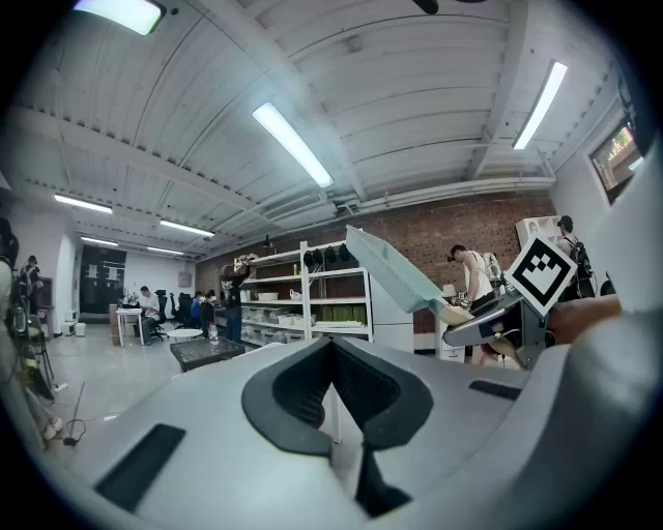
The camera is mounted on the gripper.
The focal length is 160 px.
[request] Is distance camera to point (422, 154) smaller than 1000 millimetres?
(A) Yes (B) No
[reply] B
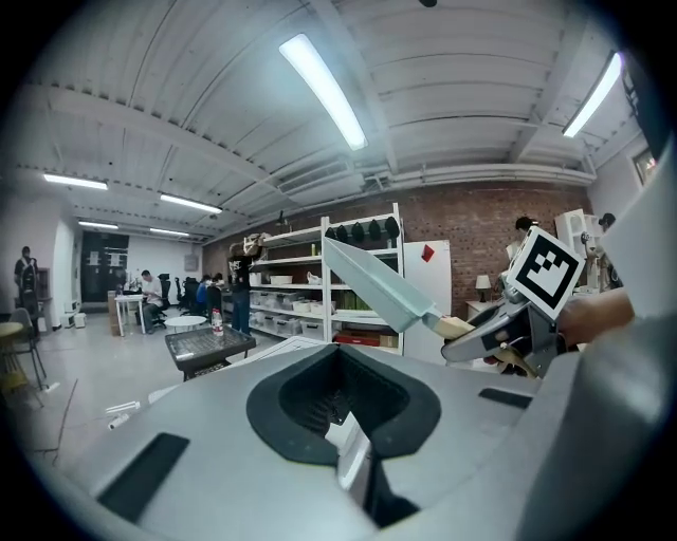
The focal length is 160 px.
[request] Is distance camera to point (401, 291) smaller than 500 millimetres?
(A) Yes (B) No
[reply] A
